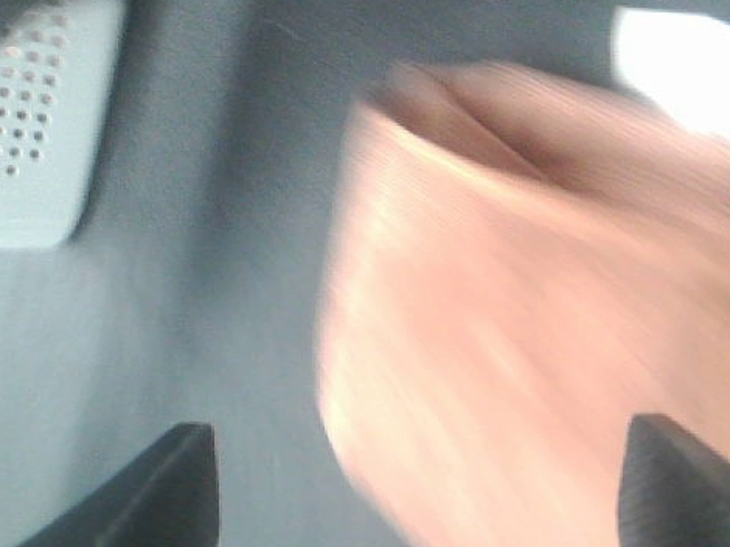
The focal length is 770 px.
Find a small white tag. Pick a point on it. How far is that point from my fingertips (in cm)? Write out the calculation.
Where the fingertips would meet: pixel (414, 476), depth: about 12.0 cm
Small white tag: pixel (712, 76), depth: about 19.9 cm
Ahead = object depth - fingertip depth = 19.9 - 12.0 = 7.9 cm
Right of the fingertips: about 7.6 cm
Down from the fingertips: about -8.2 cm
Total distance = sqrt(ahead^2 + right^2 + down^2) = sqrt(7.9^2 + 7.6^2 + (-8.2)^2) = 13.7 cm
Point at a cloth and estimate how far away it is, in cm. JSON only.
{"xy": [559, 263], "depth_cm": 22.7}
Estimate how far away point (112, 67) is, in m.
0.414
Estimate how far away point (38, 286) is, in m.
0.470
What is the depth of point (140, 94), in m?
0.398
